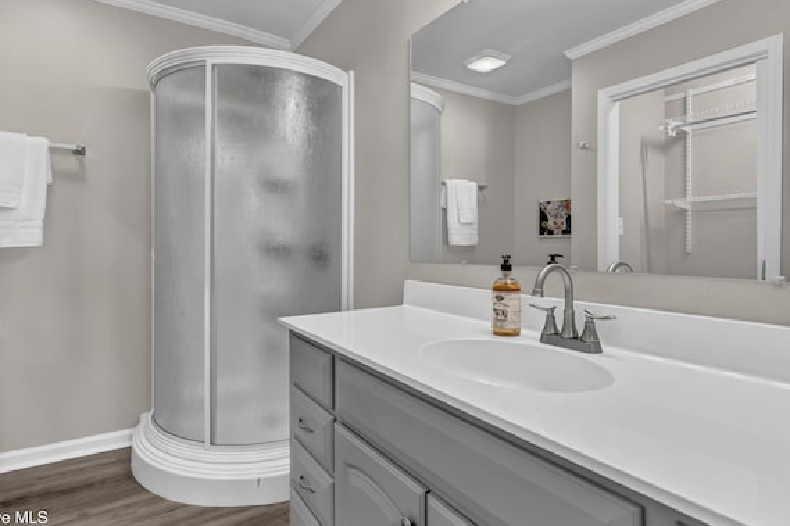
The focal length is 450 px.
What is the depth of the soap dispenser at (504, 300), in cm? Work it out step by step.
Edge pixels: (506, 254), (506, 336)
Actual size ≈ 22.2 cm
Apparent size = 336 - 254 = 82 px
Distance from the camera = focal length * actual size / apparent size = 450 * 22.2 / 82 = 121.8 cm
